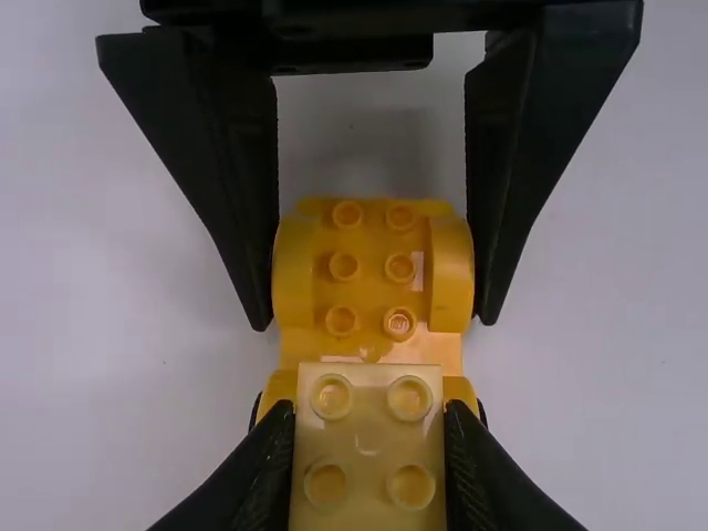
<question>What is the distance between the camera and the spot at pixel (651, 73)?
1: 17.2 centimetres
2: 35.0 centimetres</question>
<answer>1</answer>
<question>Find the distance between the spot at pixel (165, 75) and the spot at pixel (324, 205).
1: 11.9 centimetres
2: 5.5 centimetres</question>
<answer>2</answer>
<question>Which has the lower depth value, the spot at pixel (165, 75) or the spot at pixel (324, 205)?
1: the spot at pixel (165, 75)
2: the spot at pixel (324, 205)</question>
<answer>1</answer>
